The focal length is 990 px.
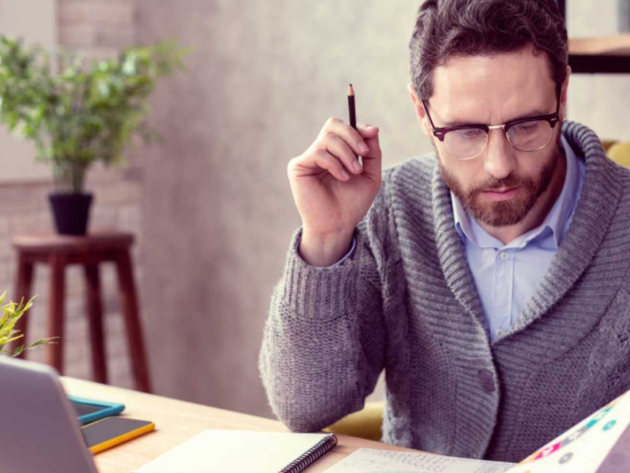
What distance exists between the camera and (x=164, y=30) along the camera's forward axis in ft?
10.6

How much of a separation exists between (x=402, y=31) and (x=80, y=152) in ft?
3.03

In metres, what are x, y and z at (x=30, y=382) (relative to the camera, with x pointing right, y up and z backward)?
(-0.21, -0.11, -0.73)

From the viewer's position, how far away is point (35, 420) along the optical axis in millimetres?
748

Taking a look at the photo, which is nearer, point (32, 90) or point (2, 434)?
point (2, 434)

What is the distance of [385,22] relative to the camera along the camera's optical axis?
8.52ft

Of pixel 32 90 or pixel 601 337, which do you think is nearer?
pixel 601 337

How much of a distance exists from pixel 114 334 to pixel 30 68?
995mm

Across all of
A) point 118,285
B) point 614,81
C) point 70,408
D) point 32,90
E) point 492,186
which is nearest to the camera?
point 70,408

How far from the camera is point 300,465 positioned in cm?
109

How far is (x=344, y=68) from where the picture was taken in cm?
273

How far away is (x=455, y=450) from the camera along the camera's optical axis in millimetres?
1396

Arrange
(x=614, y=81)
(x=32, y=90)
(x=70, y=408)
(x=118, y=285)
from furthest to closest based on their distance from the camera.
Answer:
(x=118, y=285) > (x=32, y=90) > (x=614, y=81) > (x=70, y=408)

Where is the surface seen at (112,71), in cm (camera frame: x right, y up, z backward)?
(-55, 45, -271)

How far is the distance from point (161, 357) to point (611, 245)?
2.35m

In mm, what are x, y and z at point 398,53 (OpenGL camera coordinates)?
(217, 475, -2570)

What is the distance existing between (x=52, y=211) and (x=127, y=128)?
31cm

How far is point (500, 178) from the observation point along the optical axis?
4.15ft

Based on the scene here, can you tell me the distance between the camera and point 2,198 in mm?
3017

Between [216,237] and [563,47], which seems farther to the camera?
[216,237]

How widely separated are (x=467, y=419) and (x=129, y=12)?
2.29m

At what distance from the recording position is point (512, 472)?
34.9 inches

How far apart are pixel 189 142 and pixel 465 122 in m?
2.07
